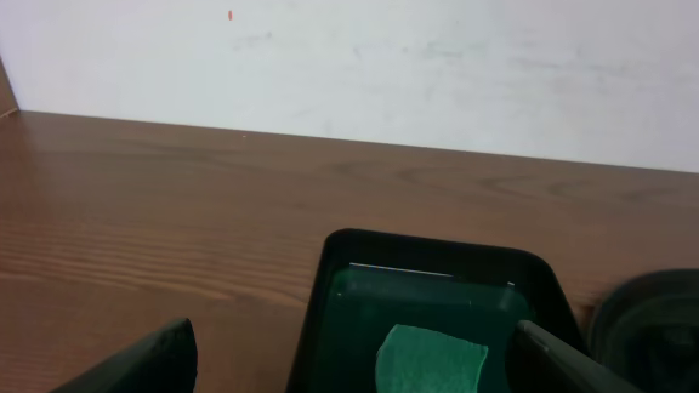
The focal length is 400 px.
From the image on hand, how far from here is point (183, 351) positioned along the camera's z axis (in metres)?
0.089

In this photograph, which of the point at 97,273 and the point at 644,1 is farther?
the point at 644,1

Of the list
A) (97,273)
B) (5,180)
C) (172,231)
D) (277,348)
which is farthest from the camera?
(5,180)

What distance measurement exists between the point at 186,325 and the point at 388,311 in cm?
23.9

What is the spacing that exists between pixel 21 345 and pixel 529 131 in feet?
2.022

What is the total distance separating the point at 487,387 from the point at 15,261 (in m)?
0.392

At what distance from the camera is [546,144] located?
59.0cm

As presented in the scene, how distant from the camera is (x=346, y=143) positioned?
599 millimetres

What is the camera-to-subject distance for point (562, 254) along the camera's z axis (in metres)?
0.403

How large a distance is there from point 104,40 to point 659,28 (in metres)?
0.753

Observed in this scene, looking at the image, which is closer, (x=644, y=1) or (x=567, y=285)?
(x=567, y=285)

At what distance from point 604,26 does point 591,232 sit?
275mm

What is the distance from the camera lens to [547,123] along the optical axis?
1.882ft

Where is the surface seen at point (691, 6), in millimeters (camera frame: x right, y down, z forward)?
(428, -238, 488)

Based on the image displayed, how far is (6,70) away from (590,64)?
850 millimetres

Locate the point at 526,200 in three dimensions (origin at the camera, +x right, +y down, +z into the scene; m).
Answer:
(0.222, 0.005, 0.491)

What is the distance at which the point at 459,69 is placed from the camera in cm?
54.3

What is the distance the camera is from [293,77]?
56.6cm

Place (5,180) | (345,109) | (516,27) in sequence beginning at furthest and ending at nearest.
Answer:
(345,109), (516,27), (5,180)

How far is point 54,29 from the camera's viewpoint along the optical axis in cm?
56.3

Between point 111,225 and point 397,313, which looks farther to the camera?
point 111,225

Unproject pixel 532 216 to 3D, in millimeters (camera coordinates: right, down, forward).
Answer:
(215, 24, 461)

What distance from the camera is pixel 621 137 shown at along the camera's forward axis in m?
0.579
